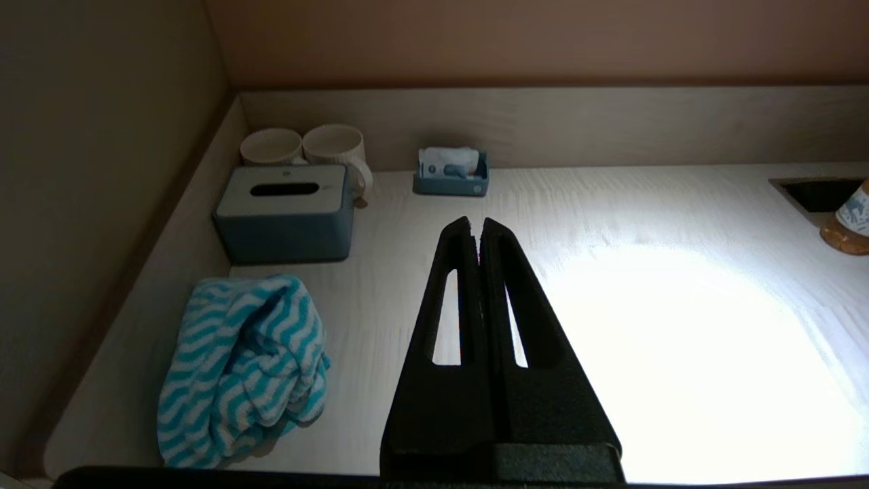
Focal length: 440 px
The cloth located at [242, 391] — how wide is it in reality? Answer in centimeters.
14.6
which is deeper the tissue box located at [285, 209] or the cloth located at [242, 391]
tissue box
